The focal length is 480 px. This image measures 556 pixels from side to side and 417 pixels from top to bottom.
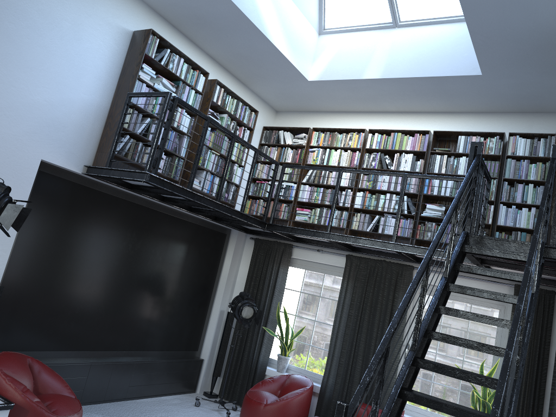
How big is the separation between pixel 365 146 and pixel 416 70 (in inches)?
52.1

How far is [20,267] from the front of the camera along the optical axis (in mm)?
4693

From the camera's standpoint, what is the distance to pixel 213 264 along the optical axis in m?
7.18

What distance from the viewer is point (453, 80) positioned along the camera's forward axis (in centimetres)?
565

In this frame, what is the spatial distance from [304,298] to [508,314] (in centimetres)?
269

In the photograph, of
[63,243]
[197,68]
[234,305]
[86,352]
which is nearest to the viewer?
[63,243]

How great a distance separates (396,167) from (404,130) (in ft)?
1.71

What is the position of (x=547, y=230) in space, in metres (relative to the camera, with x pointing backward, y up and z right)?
(-3.73, -0.32, 2.09)

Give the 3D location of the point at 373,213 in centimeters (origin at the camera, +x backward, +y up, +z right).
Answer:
(-660, -34, 132)

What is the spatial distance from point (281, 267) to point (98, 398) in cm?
292

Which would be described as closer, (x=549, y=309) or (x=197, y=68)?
(x=549, y=309)

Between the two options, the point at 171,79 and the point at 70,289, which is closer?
the point at 70,289

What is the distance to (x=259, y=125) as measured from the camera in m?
7.65

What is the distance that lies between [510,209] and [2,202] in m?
5.15

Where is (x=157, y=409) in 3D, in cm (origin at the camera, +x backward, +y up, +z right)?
(-582, -267, -146)

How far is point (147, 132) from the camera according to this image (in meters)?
5.43

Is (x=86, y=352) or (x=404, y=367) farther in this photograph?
(x=86, y=352)

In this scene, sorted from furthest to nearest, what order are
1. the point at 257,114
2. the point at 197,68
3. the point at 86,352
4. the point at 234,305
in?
the point at 257,114, the point at 234,305, the point at 197,68, the point at 86,352

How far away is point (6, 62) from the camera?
4290 millimetres

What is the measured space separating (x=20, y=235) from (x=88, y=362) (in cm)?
169

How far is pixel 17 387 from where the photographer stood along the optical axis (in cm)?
371

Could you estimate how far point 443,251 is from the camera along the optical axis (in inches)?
203

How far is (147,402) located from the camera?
6.01 meters
